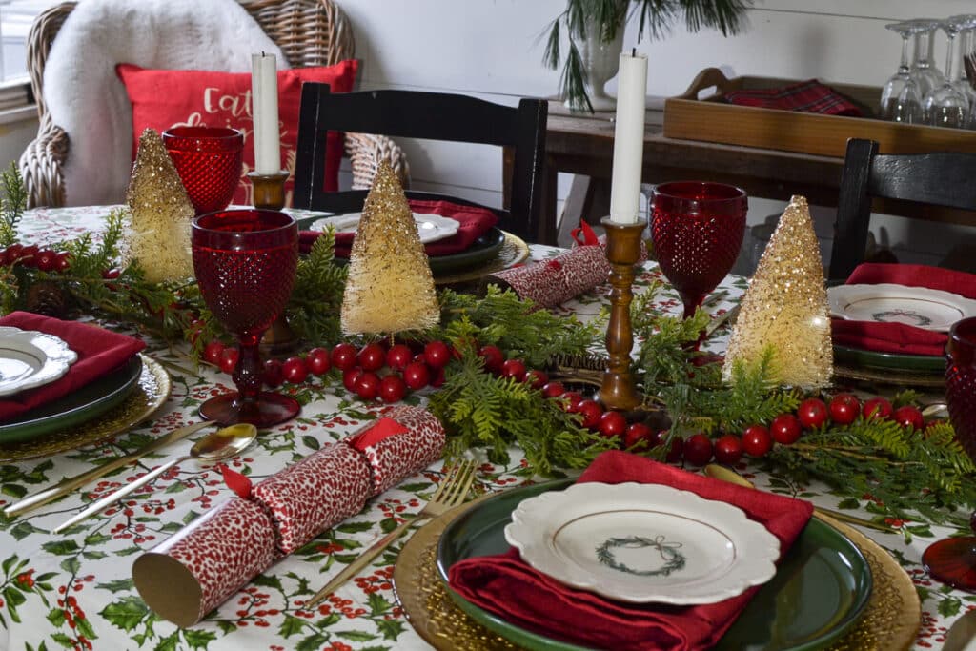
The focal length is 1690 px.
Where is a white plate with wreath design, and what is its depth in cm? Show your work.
Position in the image: (643, 542)
Edges: (506, 527), (776, 559)
Apparent size = √((776 − 506)² + (559 − 527)²) = 272 px
Physical size ≈ 17.6 cm
Depth = focal length × physical size ÷ apparent size = 1690 × 17.6 ÷ 272 = 109.4 cm
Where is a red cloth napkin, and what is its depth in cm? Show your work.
Position in the image: (434, 250)
Edges: (298, 244), (496, 220)
Apparent size = √((496 − 298)² + (244 − 220)²) = 199 px
Physical size ≈ 20.5 cm
Depth = focal length × physical size ÷ apparent size = 1690 × 20.5 ÷ 199 = 174.1 cm
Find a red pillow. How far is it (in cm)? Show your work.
Position in the image: (233, 109)
Edges: (129, 94), (341, 135)
Apparent size = √((341 − 129)² + (135 − 94)²) = 216 px
Physical size ≈ 40.1 cm
Depth = focal length × physical size ÷ apparent size = 1690 × 40.1 ÷ 216 = 313.7 cm
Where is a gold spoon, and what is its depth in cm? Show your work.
Position in the image: (199, 452)
Edges: (50, 532), (254, 426)
Apparent size = √((254 − 50)² + (532 − 426)²) = 230 px
Physical size ≈ 17.6 cm
Depth = focal length × physical size ÷ apparent size = 1690 × 17.6 ÷ 230 = 129.3 cm
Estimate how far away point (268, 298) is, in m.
1.310
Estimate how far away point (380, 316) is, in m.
1.421
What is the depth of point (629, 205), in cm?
131.5
